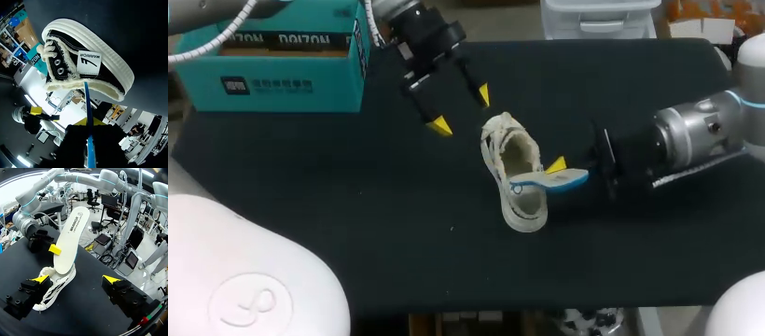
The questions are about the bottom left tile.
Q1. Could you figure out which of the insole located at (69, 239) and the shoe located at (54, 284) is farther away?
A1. The insole

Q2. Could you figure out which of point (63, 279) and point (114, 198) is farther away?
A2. Point (114, 198)

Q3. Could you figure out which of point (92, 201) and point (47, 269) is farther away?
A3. Point (92, 201)

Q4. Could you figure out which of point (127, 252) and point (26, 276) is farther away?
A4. Point (127, 252)

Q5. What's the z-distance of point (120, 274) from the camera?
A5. Approximately 1.039 m

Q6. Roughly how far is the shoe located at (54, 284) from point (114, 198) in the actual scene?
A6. Approximately 1.668 m

